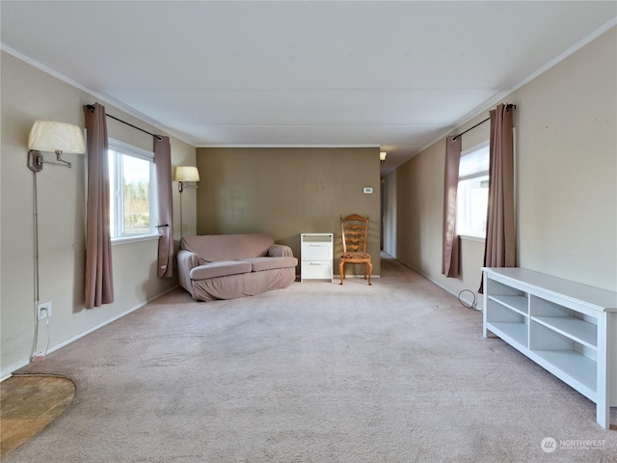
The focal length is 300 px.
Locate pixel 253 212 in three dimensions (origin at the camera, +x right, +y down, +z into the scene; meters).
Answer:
(-1.00, -0.34, 5.48)

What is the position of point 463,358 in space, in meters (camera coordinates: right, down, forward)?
(1.18, 0.97, 2.32)

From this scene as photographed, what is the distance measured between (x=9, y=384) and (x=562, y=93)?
14.6 ft

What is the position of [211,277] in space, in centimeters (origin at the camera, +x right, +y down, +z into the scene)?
(-124, 58, 387)

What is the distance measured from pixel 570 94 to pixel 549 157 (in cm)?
47

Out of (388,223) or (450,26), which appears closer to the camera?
(450,26)

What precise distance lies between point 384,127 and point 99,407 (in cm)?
421

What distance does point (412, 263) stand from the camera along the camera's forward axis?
6418 mm

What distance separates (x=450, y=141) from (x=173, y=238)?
13.3 feet

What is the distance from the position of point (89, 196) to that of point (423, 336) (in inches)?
130

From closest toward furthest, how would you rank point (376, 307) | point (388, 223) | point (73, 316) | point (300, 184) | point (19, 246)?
point (19, 246), point (73, 316), point (376, 307), point (300, 184), point (388, 223)

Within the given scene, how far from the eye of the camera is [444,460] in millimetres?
1350

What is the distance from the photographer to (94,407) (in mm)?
1738

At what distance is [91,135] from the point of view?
2801mm

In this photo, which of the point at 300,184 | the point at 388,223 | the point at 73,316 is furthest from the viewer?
the point at 388,223

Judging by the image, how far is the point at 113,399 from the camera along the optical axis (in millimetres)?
1807

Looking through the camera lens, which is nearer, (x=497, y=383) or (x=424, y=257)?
(x=497, y=383)

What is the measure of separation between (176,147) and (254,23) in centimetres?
331

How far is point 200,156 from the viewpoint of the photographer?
545 cm

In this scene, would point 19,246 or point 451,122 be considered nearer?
point 19,246

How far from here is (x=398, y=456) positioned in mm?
1373

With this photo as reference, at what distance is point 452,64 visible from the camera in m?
2.43

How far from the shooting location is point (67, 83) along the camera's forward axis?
266cm
